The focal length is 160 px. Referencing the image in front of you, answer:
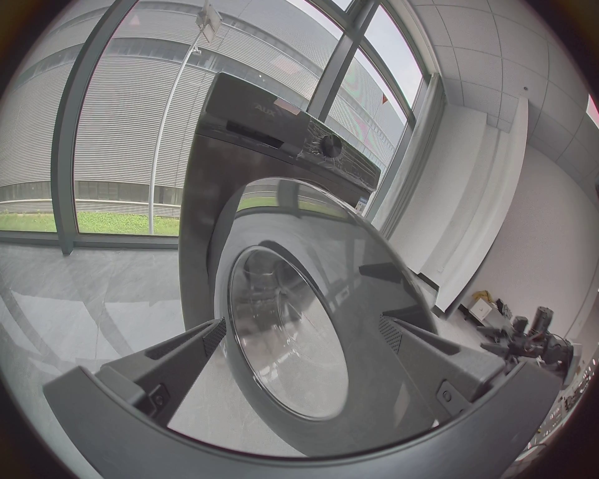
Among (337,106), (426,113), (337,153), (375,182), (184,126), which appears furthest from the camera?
(426,113)

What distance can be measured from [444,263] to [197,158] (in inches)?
121.52

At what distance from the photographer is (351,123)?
119.8cm

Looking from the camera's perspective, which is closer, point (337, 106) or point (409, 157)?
point (337, 106)

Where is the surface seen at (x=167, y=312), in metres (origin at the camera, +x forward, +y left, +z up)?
(0.563, 0.593, -0.333)

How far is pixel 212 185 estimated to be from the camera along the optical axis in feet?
0.94

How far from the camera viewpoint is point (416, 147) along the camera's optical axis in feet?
5.20

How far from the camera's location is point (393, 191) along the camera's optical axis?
185.0 centimetres

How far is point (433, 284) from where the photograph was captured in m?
2.16

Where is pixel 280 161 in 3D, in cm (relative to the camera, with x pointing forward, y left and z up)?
(32.9, 4.1, 16.8)

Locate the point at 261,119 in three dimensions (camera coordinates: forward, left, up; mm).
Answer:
(257, 70, 225)

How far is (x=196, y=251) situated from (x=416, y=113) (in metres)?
2.76

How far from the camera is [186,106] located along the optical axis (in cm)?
61.3

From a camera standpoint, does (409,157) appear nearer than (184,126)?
No

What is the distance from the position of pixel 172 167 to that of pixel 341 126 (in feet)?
4.20

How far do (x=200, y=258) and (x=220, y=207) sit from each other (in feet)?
0.45

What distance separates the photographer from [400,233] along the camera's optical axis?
2367 mm

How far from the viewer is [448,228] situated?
1.88 meters

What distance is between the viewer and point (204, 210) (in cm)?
30.4

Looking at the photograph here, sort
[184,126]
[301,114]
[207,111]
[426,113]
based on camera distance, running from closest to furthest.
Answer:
[207,111] → [301,114] → [184,126] → [426,113]

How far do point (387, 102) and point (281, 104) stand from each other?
6.146 ft

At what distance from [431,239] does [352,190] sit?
2.38 meters
